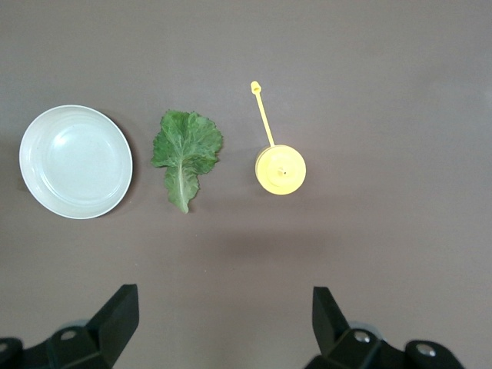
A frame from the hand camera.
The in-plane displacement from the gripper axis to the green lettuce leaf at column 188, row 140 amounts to 0.088 m left and 0.097 m up.
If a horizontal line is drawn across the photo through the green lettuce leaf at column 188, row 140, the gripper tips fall below it.
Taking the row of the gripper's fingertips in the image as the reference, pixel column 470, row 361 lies below it.
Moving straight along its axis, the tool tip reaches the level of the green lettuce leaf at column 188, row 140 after 0.366 m.
